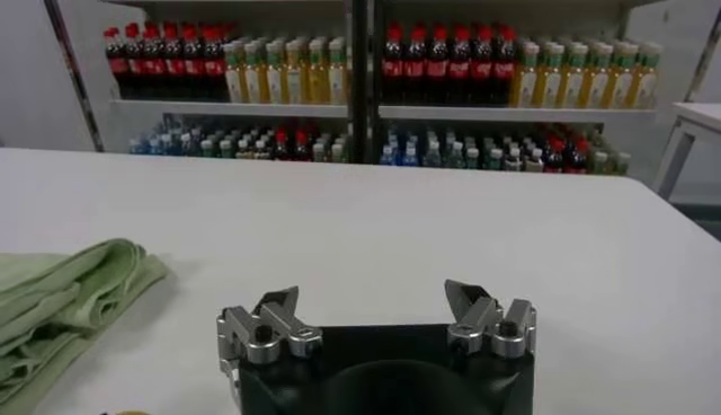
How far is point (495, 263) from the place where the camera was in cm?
39.1

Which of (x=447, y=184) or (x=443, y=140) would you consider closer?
(x=447, y=184)

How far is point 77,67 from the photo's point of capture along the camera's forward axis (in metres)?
1.249

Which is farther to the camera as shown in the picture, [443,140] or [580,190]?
[443,140]

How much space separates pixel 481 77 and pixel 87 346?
120.4cm

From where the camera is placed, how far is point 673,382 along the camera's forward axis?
0.270 m

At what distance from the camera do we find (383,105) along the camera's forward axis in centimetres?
121.8

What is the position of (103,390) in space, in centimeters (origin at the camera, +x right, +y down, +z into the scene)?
(-18.5, 12.6, 26.2)

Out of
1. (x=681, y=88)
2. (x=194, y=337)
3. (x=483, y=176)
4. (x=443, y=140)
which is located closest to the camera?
(x=194, y=337)

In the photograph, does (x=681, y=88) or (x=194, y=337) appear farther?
(x=681, y=88)

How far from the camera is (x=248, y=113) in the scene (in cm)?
128.8

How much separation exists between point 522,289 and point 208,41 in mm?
1294

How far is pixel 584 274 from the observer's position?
375 millimetres

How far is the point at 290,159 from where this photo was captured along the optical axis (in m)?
1.370

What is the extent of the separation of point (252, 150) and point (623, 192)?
1.187m

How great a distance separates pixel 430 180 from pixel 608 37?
1.289 meters

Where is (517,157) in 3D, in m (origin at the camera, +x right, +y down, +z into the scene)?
(0.523, -0.186, 1.273)

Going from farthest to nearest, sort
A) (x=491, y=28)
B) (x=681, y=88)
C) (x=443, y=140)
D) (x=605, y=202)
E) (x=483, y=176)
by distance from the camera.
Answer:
(x=443, y=140), (x=491, y=28), (x=681, y=88), (x=483, y=176), (x=605, y=202)

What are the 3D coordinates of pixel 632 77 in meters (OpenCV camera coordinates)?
(0.822, -0.413, 1.136)

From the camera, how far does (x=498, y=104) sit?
123.6 centimetres

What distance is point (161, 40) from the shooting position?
127.0 centimetres

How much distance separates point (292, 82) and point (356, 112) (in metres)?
0.260

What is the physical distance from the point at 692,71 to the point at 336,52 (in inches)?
40.90
